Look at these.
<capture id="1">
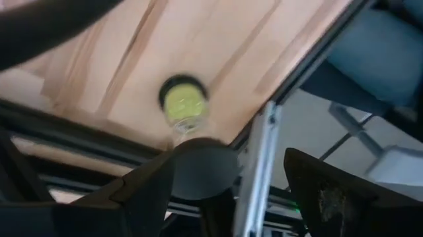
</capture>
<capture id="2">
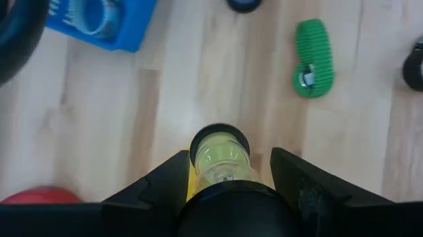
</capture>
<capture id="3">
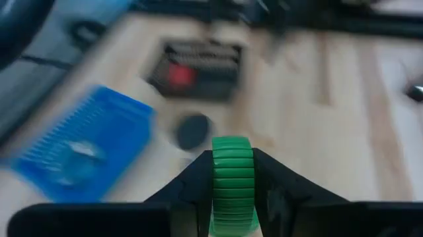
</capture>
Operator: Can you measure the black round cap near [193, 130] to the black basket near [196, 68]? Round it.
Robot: 9 inches
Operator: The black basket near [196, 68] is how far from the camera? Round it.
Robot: 16 inches
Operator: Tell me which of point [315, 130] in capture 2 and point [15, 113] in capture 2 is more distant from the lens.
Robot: point [15, 113] in capture 2
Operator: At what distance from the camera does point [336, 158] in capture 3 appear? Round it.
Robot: 12 inches
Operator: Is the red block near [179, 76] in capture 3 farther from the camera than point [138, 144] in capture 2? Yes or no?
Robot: yes
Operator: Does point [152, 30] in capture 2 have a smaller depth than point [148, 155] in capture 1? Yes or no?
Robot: no
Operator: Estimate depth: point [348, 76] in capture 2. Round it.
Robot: 9 inches
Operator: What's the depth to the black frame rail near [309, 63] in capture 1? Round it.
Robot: 8 inches
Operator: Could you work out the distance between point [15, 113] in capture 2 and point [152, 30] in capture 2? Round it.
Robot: 8 inches
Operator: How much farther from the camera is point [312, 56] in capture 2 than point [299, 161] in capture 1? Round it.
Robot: 5 inches
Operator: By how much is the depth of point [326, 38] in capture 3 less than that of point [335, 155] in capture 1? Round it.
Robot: 43 inches
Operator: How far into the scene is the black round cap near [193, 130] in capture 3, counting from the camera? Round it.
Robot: 9 inches
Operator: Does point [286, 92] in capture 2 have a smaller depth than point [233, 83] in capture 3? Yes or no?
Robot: yes
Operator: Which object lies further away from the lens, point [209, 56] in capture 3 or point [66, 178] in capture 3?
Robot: point [209, 56] in capture 3
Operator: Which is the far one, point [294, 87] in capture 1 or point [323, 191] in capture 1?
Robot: point [294, 87] in capture 1
